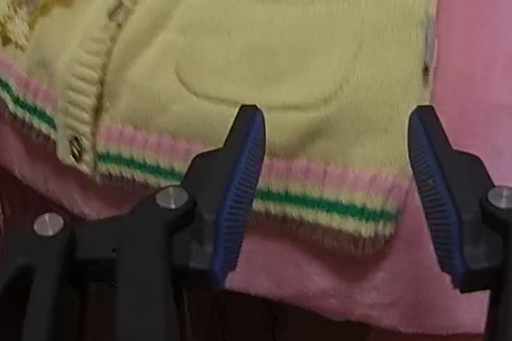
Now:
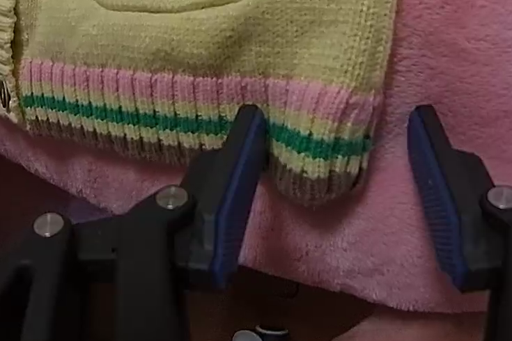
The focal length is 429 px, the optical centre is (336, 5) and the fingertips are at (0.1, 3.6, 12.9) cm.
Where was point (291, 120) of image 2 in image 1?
[346, 196]
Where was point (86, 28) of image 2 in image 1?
[176, 110]
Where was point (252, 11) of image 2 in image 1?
[326, 116]
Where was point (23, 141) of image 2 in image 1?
[74, 185]
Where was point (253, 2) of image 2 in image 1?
[328, 111]
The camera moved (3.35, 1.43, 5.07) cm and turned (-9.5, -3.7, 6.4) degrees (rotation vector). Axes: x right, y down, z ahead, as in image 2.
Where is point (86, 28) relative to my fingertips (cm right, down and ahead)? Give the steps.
In image 1: (176, 110)
Lens distortion: too large to triangulate
Estimated depth ≈ 12.8 cm
Right of the camera ≈ -8.5 cm
Down from the camera ≈ 0.8 cm
From the fingertips = (right, down, depth) - fingertips = (-8.5, 0.8, 12.8) - (0.1, 3.6, 12.9) = (-8.6, -2.8, -0.1) cm
Would closing now pinch that exact spot? no
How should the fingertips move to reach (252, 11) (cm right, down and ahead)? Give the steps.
In image 1: (326, 116)
Lens distortion: small
Without the rotation = (326, 116) rotated by (9.5, 3.7, -6.4) degrees = (362, 42)
Parallax in x = 362 - 252 = 110 px
Pixels from centre = 362 - 336 = 26 px
Depth = (focal length * move right - pixels from centre * move ahead) / parallax = (429 * 3.35 - 26 * 5.07) / 110 = (1437.15 - 131.82) / 110 = 1305.33 / 110 = 11.9 cm
Right of the camera = (x - centre x) * depth / focal length = (252 - 336) * 11.9 / 429 = -2.3 cm
Down from the camera = (y - centre y) * depth / focal length = (11 - 5) * 11.9 / 429 = 0.2 cm
From the fingertips = (right, down, depth) - fingertips = (-2.3, 0.2, 11.9) - (0.1, 3.6, 12.9) = (-2.4, -3.4, -1.0) cm
Would closing now pinch that exact spot? no
